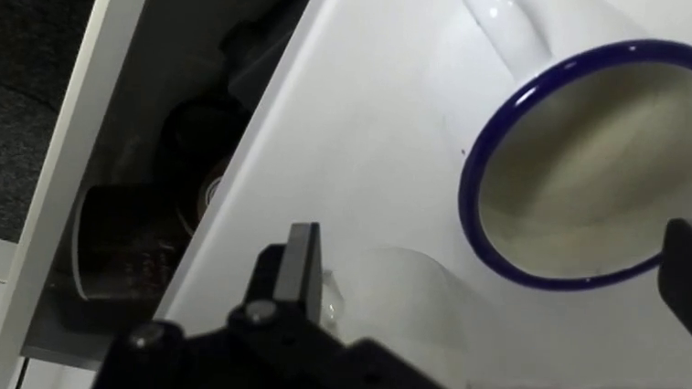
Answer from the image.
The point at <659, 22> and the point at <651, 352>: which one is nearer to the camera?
point at <659, 22>
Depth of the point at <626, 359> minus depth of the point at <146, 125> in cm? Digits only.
-10.1
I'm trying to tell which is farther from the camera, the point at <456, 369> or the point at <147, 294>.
point at <147, 294>
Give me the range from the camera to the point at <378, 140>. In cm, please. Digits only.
27.9
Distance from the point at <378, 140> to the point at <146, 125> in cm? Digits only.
25.3
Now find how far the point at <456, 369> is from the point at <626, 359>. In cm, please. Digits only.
13.0
